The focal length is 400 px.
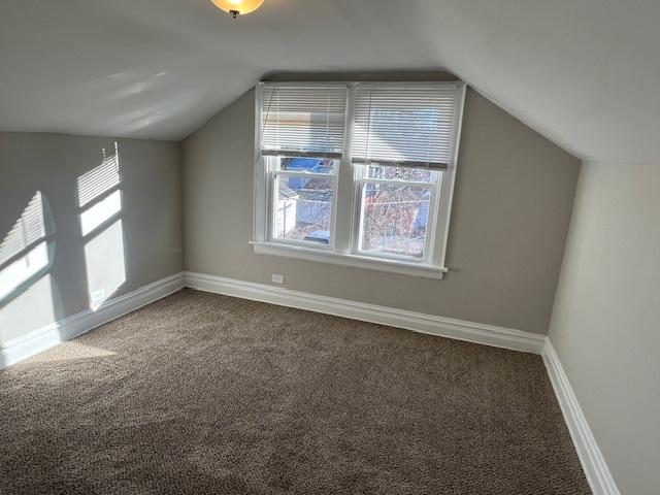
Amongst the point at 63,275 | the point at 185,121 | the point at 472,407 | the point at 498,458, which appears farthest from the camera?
the point at 185,121

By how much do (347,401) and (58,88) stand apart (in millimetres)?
2429

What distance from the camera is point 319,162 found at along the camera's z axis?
3.50 metres

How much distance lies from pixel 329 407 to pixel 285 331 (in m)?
1.04

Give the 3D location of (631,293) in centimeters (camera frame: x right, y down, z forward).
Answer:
(134, 20, 175)

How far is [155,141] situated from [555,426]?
12.1 ft

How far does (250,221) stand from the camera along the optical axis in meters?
3.78

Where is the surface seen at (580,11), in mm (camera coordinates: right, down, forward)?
(541, -510, 856)

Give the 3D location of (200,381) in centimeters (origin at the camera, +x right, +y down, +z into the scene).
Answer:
(-82, 85, 251)

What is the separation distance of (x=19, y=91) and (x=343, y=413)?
2458mm

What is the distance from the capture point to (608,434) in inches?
70.4

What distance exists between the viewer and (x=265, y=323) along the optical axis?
3393 millimetres

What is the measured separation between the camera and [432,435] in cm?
212

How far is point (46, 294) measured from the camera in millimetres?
2779

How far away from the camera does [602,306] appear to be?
206cm

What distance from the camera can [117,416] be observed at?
2.14 metres

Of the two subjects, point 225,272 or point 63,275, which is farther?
point 225,272

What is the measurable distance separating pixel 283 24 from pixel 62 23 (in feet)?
3.32

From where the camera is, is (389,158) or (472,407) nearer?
(472,407)

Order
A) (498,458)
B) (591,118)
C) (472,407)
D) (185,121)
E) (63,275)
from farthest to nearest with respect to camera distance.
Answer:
(185,121) > (63,275) > (472,407) > (498,458) > (591,118)

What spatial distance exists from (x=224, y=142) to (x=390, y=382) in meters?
2.56

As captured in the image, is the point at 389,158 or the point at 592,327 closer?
the point at 592,327

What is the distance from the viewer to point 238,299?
3.89m
